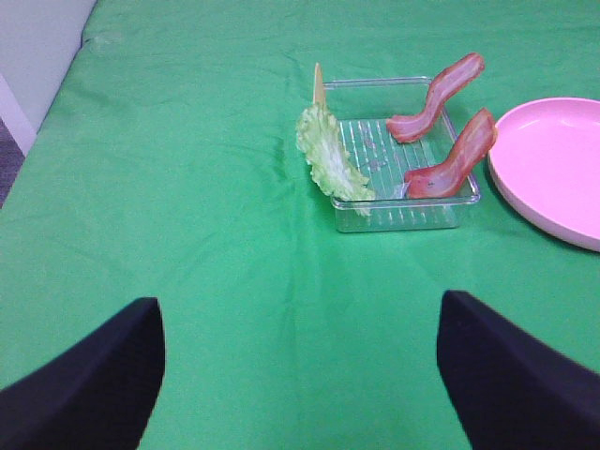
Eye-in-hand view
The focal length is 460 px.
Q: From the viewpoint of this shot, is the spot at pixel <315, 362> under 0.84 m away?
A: Yes.
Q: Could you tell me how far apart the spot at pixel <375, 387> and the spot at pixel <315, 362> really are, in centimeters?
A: 4.9 cm.
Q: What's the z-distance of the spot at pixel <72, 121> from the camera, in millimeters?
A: 570 mm.
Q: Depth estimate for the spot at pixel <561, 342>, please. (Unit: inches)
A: 14.7 in.
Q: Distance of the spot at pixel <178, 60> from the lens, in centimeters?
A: 65.8 cm.
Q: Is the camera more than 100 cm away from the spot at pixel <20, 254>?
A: No.
